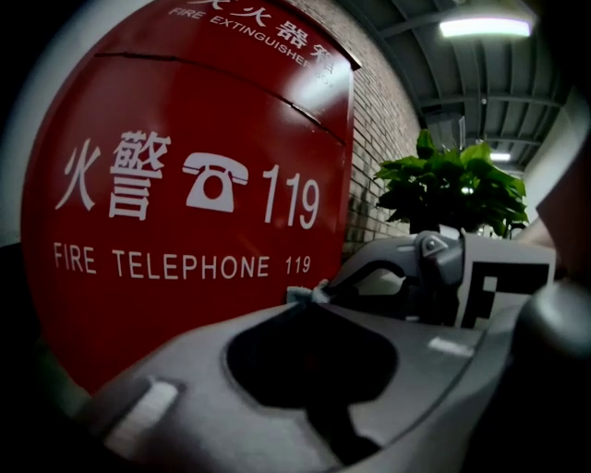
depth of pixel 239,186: 10 centimetres
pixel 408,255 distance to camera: 10 centimetres
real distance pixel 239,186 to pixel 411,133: 197 centimetres
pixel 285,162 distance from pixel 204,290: 13 centimetres
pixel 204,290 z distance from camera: 9 centimetres
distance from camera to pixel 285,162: 12 centimetres
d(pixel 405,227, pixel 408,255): 126 centimetres
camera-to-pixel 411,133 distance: 110 centimetres
